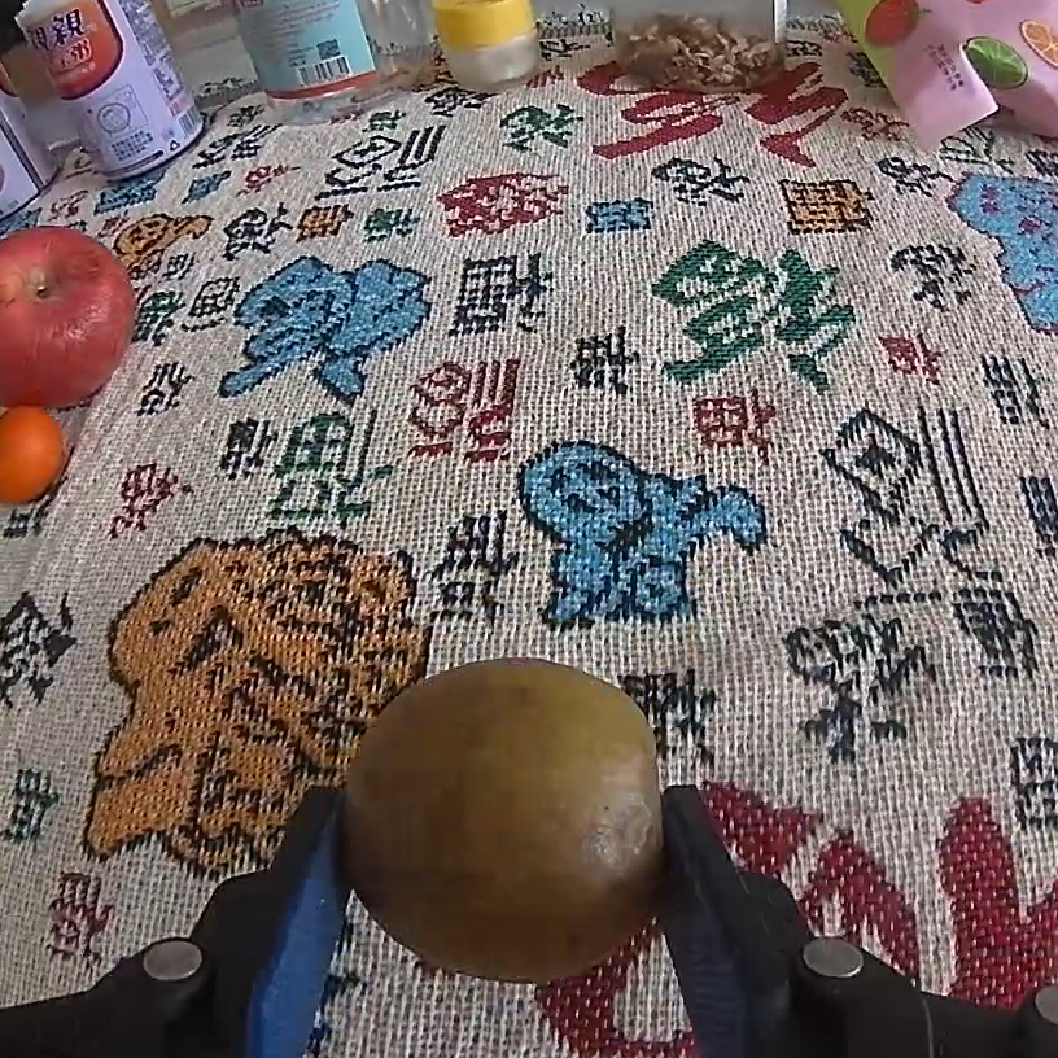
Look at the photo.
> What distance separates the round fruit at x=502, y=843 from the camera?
about 10 centimetres
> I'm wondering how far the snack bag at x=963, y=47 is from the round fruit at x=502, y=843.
about 33 centimetres
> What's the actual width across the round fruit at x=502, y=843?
about 4 centimetres
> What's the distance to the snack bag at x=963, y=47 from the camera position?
about 22 centimetres
